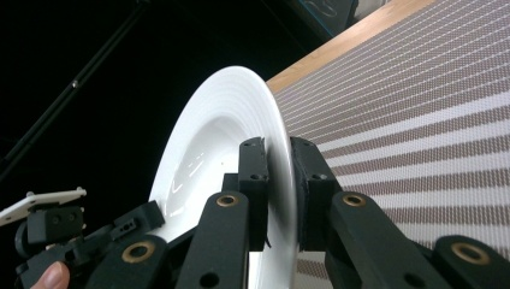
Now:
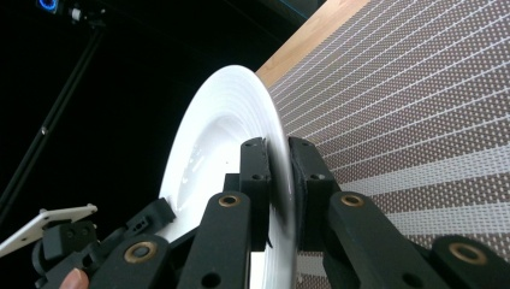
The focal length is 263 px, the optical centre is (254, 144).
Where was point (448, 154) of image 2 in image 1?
[455, 103]
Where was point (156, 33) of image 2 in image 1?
[194, 19]
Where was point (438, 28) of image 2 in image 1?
[462, 31]
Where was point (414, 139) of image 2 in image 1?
[434, 97]
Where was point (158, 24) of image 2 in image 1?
[197, 12]
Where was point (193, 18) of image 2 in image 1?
[230, 13]
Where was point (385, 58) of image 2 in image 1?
[419, 50]
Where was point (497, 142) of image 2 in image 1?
[487, 94]
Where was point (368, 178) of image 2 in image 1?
[396, 123]
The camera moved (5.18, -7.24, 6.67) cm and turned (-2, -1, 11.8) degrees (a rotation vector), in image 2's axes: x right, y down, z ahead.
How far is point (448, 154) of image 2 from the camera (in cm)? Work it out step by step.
Same point in image 1: (455, 103)
Lens distortion: small
Without the rotation = (455, 103) rotated by (2, 1, -11.8) degrees = (450, 51)
Shift in y = 51 − 154 = -103 px
Pixels from centre = 51 − 144 = -93 px
Depth = (focal length × move down − pixels from centre × move ahead) / shift = (263 × (-7.24) − (-93) × 6.67) / (-103) = (-1904.12 − (-620.31)) / (-103) = -1283.81 / (-103) = 12.5 cm
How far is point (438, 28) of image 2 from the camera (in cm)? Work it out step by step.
Same point in image 1: (462, 31)
Lens distortion: small
Without the rotation = (462, 31) rotated by (2, 1, -11.8) degrees = (444, -24)
Shift in y = -24 − 28 = -52 px
Pixels from centre = -24 − 144 = -168 px
Depth = (focal length × move down − pixels from centre × move ahead) / shift = (263 × (-7.24) − (-168) × 6.67) / (-52) = (-1904.12 − (-1120.56)) / (-52) = -783.56 / (-52) = 15.1 cm
